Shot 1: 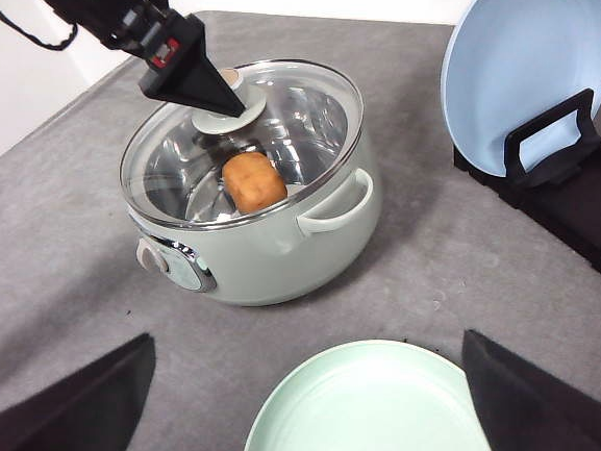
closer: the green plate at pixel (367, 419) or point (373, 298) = the green plate at pixel (367, 419)
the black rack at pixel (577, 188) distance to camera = 47.0 centimetres
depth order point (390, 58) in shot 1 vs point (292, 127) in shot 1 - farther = point (390, 58) in shot 1
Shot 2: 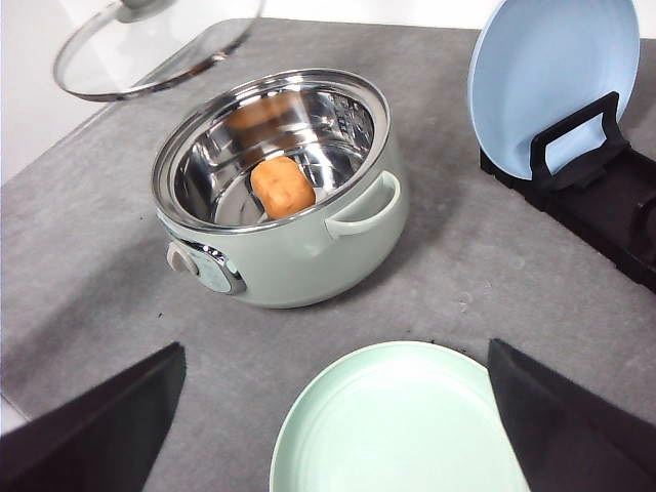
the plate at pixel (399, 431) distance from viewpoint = 36.9 centimetres
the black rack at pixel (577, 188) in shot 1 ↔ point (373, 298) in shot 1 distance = 23.4 centimetres
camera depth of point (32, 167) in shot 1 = 77.4 centimetres
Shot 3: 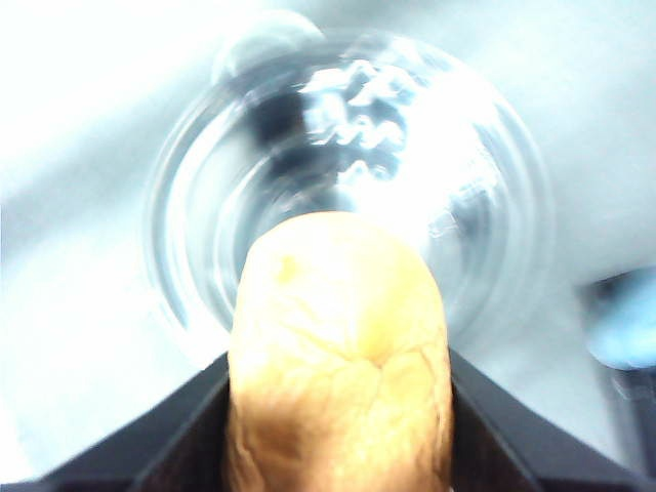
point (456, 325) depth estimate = 40.3 centimetres
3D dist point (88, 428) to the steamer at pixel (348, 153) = 31.7 centimetres
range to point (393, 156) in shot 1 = 58.0 centimetres
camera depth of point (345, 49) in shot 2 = 80.4 centimetres
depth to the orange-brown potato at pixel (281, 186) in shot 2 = 45.9 centimetres
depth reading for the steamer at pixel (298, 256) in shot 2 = 39.7 centimetres
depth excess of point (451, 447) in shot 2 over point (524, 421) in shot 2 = 24.8 centimetres
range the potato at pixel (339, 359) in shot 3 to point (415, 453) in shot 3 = 2.2 centimetres
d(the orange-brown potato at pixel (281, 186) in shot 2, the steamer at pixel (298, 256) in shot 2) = 9.5 centimetres
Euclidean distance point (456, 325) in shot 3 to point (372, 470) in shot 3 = 33.8 centimetres
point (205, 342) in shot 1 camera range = 47.0 centimetres
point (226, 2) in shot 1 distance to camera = 99.1 centimetres
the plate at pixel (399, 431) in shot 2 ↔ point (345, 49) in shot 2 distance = 65.4 centimetres
